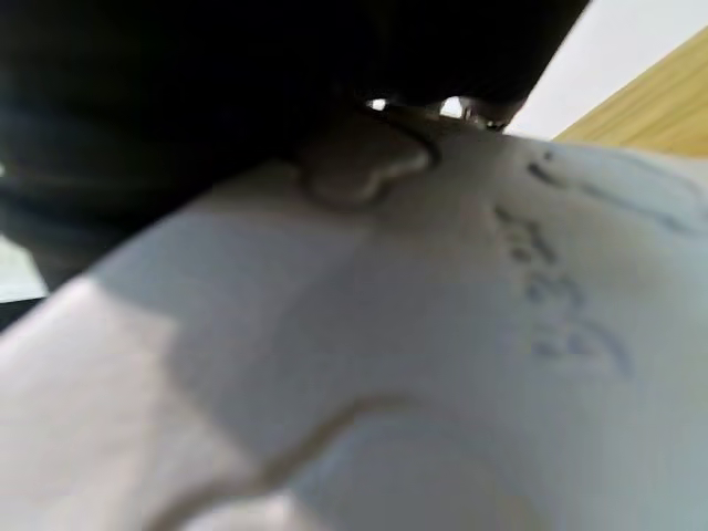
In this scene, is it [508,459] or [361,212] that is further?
[361,212]

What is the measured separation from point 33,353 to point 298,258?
4.4cm

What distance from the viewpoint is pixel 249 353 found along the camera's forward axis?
54 mm

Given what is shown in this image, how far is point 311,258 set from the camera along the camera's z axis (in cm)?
6.2

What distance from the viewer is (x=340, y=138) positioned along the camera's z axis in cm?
7.7

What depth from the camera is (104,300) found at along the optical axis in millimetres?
59

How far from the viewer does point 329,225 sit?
0.218 feet

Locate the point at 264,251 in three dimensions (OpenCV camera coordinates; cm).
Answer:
(-1.3, -0.6, 6.3)

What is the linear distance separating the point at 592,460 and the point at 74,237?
0.094 metres

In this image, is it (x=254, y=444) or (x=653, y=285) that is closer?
(x=254, y=444)

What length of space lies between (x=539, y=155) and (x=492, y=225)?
3.2 cm

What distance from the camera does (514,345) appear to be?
58 mm

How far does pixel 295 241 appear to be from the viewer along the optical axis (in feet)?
0.210

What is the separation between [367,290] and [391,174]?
30 mm

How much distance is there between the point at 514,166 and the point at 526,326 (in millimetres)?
44

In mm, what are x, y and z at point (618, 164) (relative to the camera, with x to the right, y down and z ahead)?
(75, -32, 92)

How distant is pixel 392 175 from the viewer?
0.246ft

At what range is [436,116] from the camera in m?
0.086

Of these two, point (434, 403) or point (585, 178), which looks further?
point (585, 178)

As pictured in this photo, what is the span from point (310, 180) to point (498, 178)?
0.044 meters

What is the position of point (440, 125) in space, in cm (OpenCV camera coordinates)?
(2.5, -3.9, 8.5)
